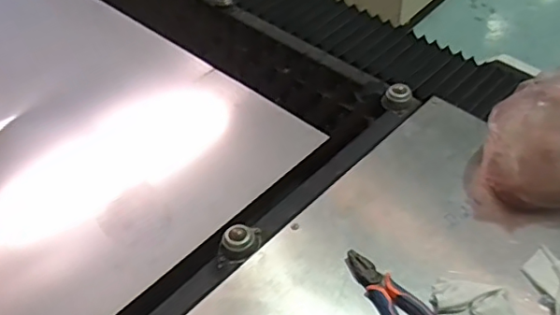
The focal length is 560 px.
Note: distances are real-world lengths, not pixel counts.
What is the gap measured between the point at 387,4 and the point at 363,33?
1.078 metres

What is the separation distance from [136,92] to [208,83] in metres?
0.133

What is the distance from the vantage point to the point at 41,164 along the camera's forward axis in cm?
96.6

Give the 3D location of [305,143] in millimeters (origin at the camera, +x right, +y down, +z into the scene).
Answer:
(44, -23, 948)

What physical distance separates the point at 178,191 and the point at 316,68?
386mm

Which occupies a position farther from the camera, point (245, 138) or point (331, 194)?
point (245, 138)

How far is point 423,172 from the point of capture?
0.892 meters

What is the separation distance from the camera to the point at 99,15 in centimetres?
118.5

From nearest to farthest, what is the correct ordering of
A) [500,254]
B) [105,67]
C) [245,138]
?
[500,254]
[245,138]
[105,67]

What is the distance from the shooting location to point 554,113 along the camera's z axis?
3.073ft

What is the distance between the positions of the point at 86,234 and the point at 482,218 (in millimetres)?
595

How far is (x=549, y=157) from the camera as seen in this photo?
1024mm

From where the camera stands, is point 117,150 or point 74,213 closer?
point 74,213

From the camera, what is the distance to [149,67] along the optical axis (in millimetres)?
1108

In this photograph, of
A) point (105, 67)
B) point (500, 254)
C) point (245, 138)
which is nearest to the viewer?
point (500, 254)

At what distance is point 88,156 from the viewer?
3.198 ft

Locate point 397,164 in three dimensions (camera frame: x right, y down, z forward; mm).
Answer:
(191, 12, 896)

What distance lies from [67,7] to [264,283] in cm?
75.5

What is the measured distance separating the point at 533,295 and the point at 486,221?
0.144m

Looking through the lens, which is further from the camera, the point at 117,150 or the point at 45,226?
the point at 117,150

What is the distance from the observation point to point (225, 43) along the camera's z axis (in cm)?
115.3

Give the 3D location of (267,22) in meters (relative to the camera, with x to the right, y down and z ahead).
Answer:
(-0.024, -0.282, 1.201)

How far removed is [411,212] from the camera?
0.856 metres
